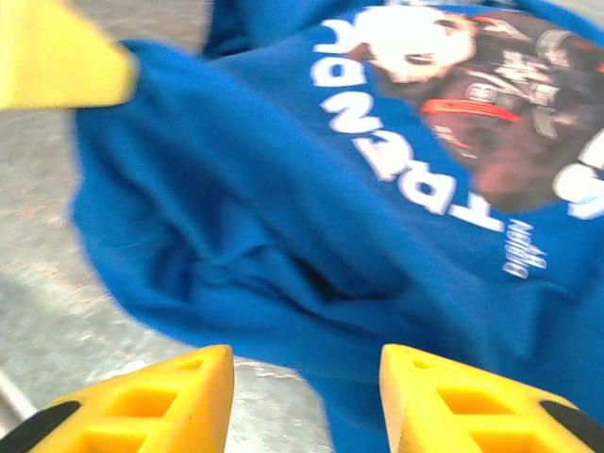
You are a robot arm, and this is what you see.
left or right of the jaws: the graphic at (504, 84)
right

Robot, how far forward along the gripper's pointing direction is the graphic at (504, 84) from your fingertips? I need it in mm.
172mm

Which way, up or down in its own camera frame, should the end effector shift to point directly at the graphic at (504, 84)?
up

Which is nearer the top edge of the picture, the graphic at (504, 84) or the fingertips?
the graphic at (504, 84)

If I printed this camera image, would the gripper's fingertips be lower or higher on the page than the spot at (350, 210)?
lower

